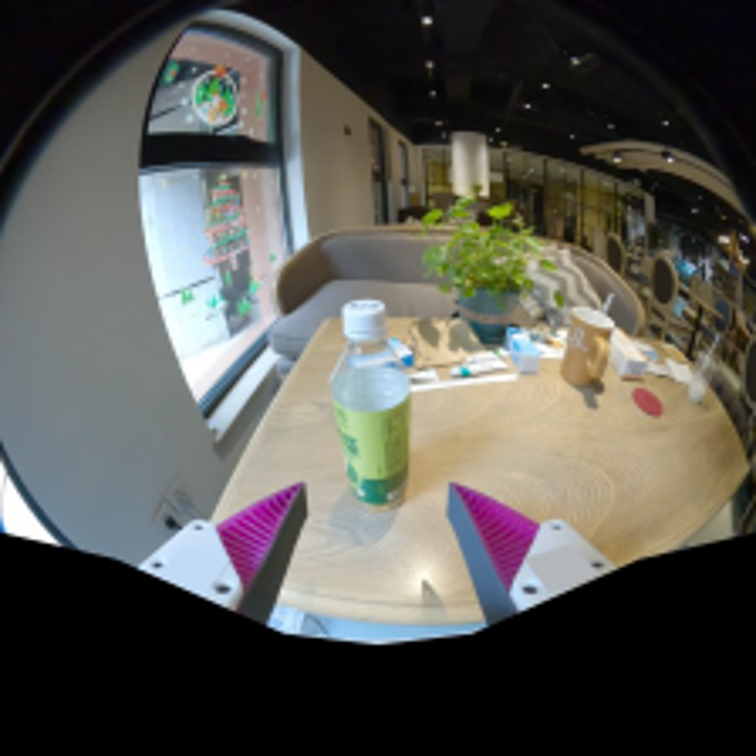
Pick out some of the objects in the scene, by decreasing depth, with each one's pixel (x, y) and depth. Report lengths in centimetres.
1. white cylindrical lamp: [470, 170]; 398.3 cm
2. beige sofa: [383, 264]; 151.7 cm
3. blue white small box: [399, 349]; 52.5 cm
4. blue white small box: [521, 345]; 50.0 cm
5. green potted plant: [487, 271]; 49.9 cm
6. white tissue box: [629, 362]; 44.1 cm
7. brown paper cup: [585, 356]; 41.6 cm
8. plastic bottle: [369, 383]; 22.2 cm

